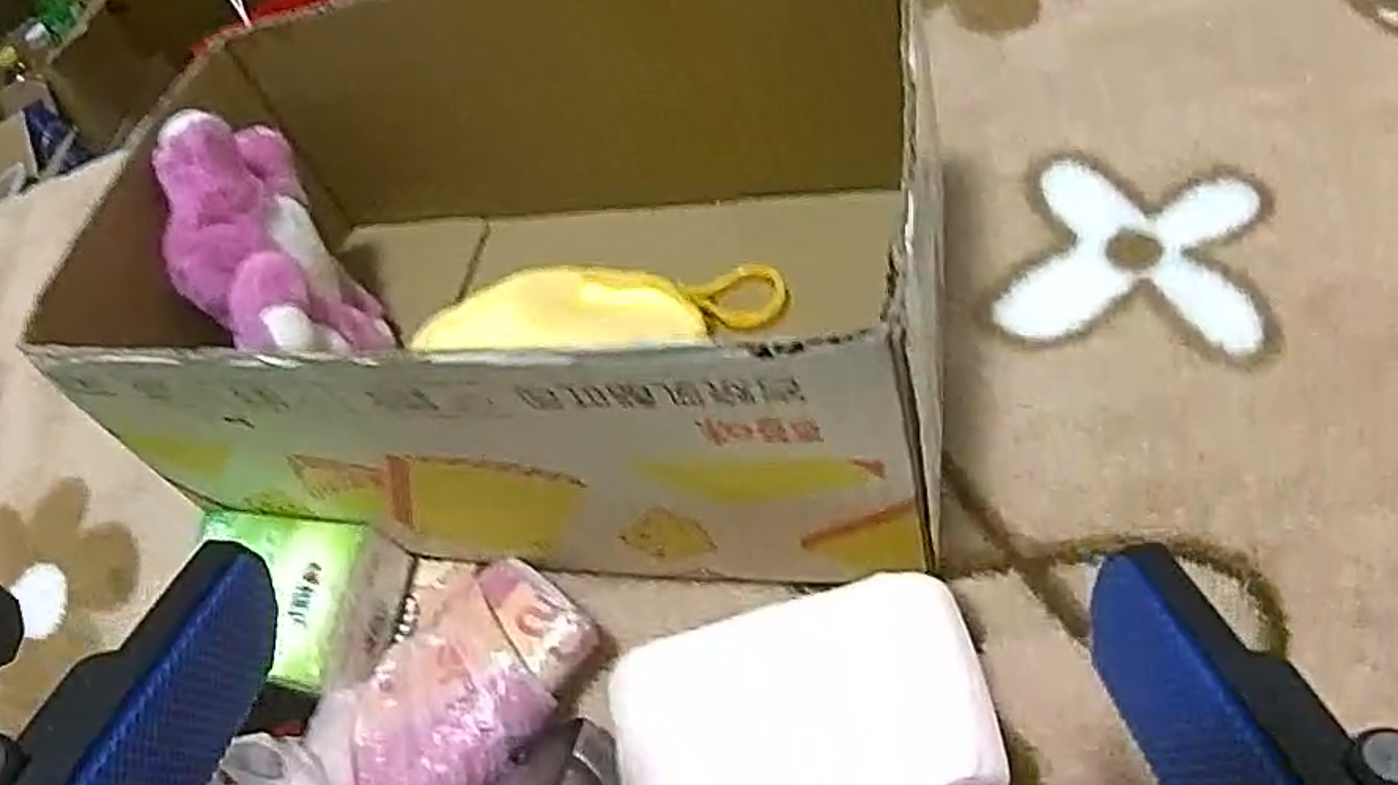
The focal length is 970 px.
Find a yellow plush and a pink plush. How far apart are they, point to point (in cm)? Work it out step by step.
Yellow plush: at (561, 302), depth ~ 28.0 cm
Pink plush: at (246, 254), depth ~ 27.8 cm
Gap in the image plane ~ 10.0 cm
Depth gap = 28.0 - 27.8 = 0.2 cm
Distance = sqrt(gap in the image plane**2 + depth gap**2) = sqrt(10.0**2 + 0.2**2) = 10.0 cm
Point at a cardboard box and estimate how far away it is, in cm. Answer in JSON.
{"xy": [684, 104], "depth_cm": 30.9}
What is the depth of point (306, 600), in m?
0.249
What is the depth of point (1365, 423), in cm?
21.6
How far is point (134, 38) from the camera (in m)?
1.181
